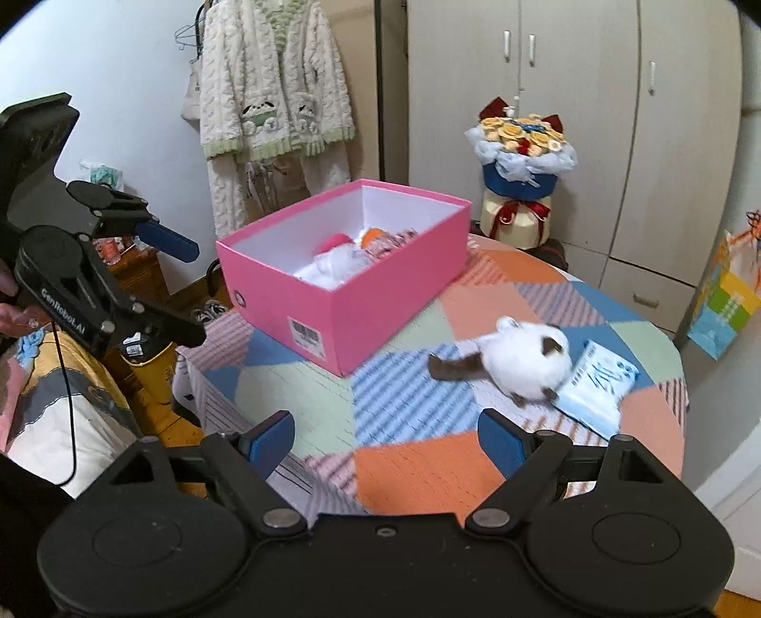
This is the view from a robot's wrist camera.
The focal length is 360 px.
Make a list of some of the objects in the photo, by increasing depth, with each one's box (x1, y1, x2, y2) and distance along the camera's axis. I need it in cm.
1. white plush toy: [429, 317, 572, 407]; 30.4 cm
2. blue white tissue pack: [555, 340, 639, 440]; 31.3 cm
3. pink cardboard box: [217, 180, 470, 377]; 32.1 cm
4. white knit cardigan: [200, 0, 355, 162]; 86.5 cm
5. yellow trash bin: [121, 342, 176, 405]; 105.0 cm

